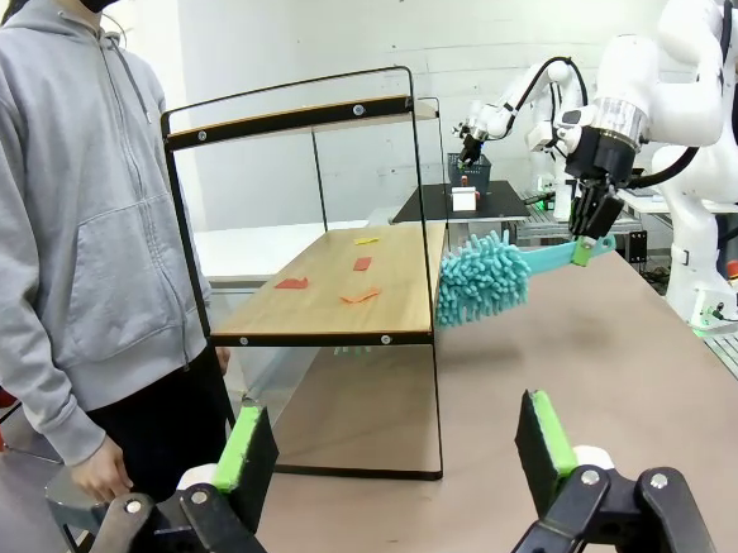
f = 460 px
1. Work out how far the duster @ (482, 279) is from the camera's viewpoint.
In camera coordinates, the duster @ (482, 279) has a depth of 55.9 centimeters.
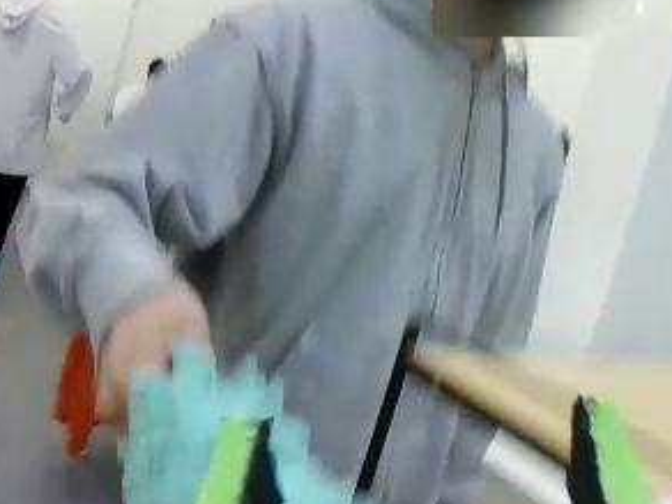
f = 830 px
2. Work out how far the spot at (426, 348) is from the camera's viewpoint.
In camera coordinates, the spot at (426, 348) has a depth of 49.5 centimeters.
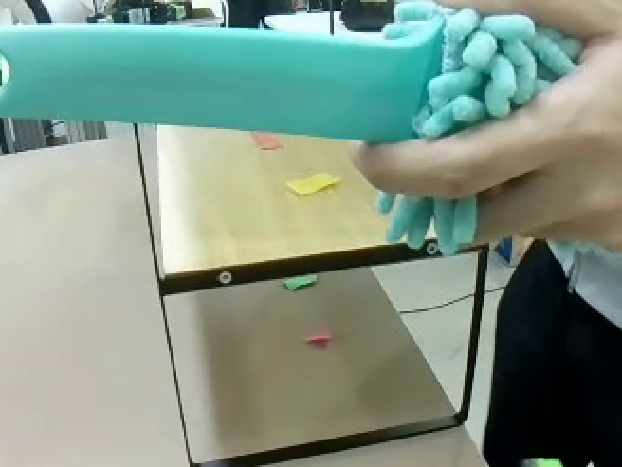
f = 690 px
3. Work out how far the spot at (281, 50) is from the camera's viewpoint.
In camera coordinates, the spot at (281, 50) has a depth of 18.7 centimeters.
